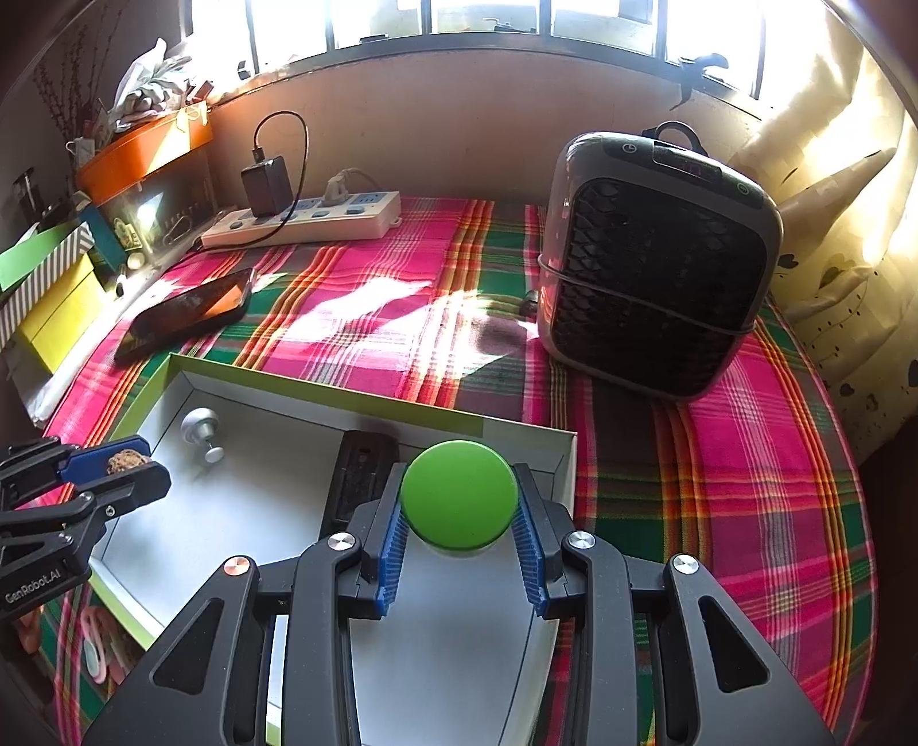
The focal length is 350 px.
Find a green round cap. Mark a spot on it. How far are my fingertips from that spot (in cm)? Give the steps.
Where the fingertips would meet: pixel (459, 482), depth ≈ 12.9 cm
Green round cap: pixel (460, 496), depth ≈ 9.4 cm
Forward = object depth − fingertip depth = 9.4 − 12.9 = -3.5 cm
Right of the fingertips ≈ 0.0 cm
Down from the fingertips ≈ -0.6 cm
Straight-line distance = √(forward² + right² + down²) = √((-3.5)² + 0.0² + (-0.6)²) = 3.6 cm
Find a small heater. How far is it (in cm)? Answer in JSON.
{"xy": [661, 244], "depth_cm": 12.3}
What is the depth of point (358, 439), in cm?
14.9
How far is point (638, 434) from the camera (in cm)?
17.2
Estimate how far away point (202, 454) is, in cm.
16.5
